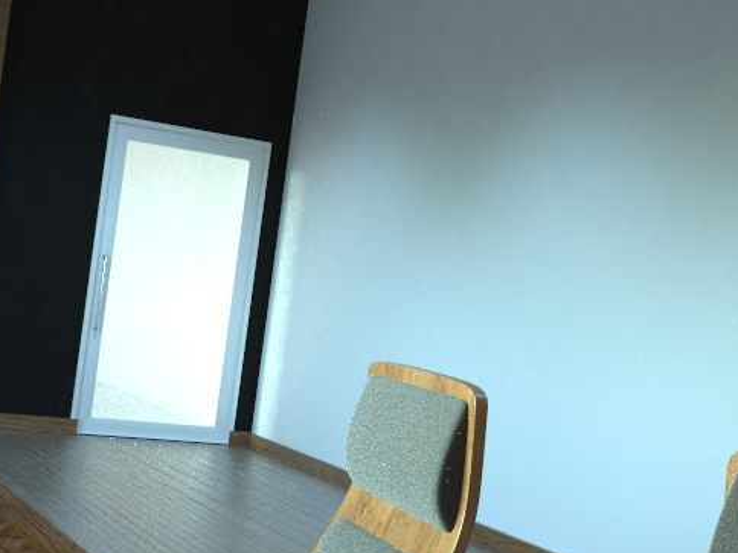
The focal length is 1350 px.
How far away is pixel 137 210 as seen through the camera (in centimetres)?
914

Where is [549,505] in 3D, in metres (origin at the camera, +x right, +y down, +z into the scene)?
(0.87, 1.10, 6.59)

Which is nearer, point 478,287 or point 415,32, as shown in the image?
point 478,287

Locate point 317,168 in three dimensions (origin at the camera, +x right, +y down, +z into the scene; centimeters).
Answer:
(-35, -74, 921)

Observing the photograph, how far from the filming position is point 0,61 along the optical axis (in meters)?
8.51

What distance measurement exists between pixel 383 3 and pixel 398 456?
697 centimetres

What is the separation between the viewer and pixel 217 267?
9448mm

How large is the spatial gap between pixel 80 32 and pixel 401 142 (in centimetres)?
234

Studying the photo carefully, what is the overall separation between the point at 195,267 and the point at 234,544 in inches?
141

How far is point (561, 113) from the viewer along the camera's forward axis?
6880 mm

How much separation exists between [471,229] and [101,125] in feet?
9.49

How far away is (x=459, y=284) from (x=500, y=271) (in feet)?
1.27

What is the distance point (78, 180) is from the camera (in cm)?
890

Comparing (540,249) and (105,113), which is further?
(105,113)

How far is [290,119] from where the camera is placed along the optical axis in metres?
9.63

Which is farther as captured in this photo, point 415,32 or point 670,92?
point 415,32

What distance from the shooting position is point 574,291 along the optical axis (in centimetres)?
662

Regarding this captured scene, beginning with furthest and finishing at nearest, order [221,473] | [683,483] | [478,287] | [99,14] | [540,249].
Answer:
1. [99,14]
2. [221,473]
3. [478,287]
4. [540,249]
5. [683,483]

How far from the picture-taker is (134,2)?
902cm

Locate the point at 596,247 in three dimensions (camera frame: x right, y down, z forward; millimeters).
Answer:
(1080, -139, 6512)

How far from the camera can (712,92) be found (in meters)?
5.95

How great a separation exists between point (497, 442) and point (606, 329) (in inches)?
38.8

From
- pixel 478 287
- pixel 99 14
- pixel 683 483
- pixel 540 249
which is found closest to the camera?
pixel 683 483
